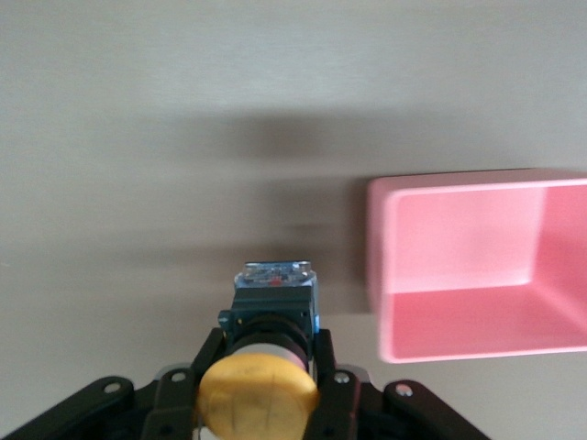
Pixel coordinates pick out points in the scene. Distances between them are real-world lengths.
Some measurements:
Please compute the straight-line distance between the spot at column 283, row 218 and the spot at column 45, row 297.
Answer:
0.195 m
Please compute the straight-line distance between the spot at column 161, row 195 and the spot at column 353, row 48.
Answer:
0.164 m
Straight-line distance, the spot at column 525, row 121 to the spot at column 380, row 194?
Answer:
0.123 m
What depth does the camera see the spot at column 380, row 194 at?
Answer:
0.218 m
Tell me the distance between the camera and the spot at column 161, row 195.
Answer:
0.251 m
